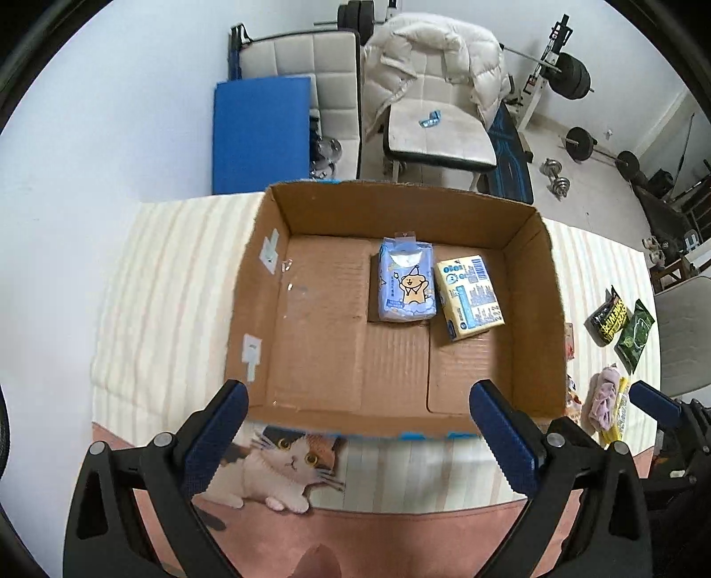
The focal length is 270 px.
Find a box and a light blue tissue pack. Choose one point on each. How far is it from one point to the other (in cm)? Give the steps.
Box: at (317, 366), depth ≈ 32.3 cm
Light blue tissue pack: at (405, 290), depth ≈ 32.6 cm
Gap across the image ≈ 14.2 cm
Depth gap = 32.6 - 32.3 = 0.3 cm
Total distance = √(gap across the image² + depth gap²) = √(14.2² + 0.3²) = 14.2 cm
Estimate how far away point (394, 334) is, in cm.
33.5
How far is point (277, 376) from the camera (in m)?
0.318
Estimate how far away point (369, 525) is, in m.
0.267
